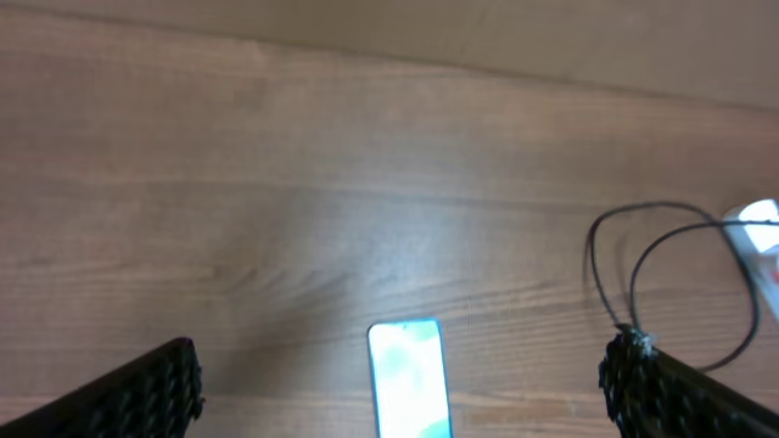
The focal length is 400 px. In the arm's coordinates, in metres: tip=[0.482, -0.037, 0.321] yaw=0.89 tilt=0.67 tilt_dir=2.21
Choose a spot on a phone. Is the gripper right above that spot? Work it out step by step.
Phone: pixel (404, 341)
Going straight down, the gripper lands at: (326, 310)
Error right in the picture: about 0.082 m
Error up in the picture: about -0.029 m
Picture right, in the arm's axes = (cos(yaw), sin(yaw)) = (cos(0.89), sin(0.89)) = (0.629, 0.777)
Picture up, in the arm's axes = (-sin(yaw), cos(yaw)) = (-0.777, 0.629)
Move = error right * picture right + error up * picture up = 0.082 * (0.629, 0.777) + (-0.029) * (-0.777, 0.629) = (0.074, 0.045) m
Goal = tip + move = (0.482, -0.037) + (0.074, 0.045) = (0.556, 0.008) m
Length of the move = sqrt(0.074^2 + 0.045^2) = 0.087 m
Lined up (within 0.02 m)? 0.087 >= 0.02, so no
